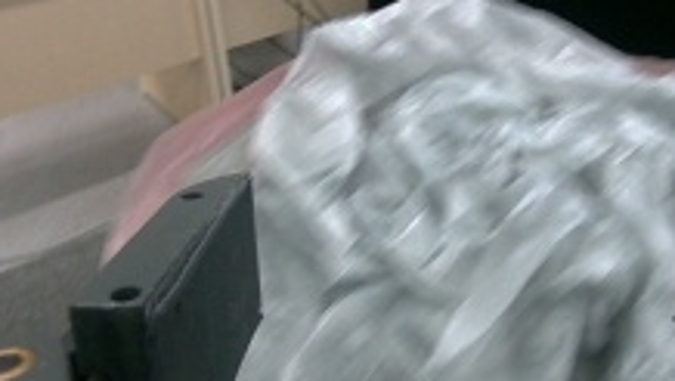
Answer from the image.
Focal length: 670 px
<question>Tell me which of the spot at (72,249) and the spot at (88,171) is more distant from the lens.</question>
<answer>spot at (88,171)</answer>
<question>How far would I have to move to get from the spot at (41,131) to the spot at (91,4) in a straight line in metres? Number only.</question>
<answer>0.73</answer>
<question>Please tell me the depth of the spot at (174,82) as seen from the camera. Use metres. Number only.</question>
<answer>2.00</answer>
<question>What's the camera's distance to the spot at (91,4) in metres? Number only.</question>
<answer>1.52</answer>
